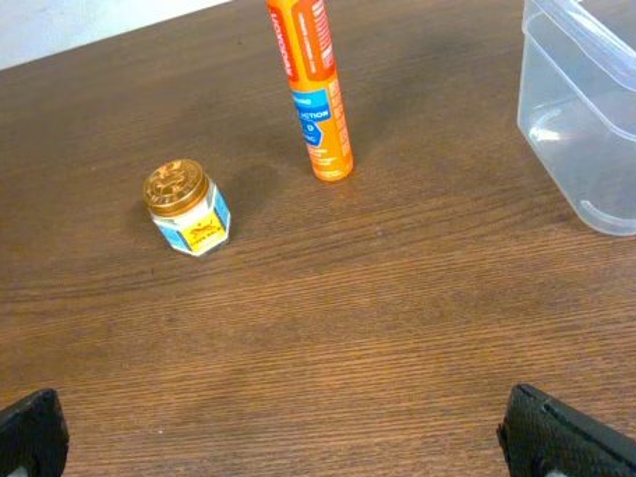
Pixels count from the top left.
Input: In a left-right flipped copy of this image, is the gripper to the left or right of the jar?
Output: Left
Input: If this image were displayed mirrored, would the jar show up on the left or right half?
Output: Right
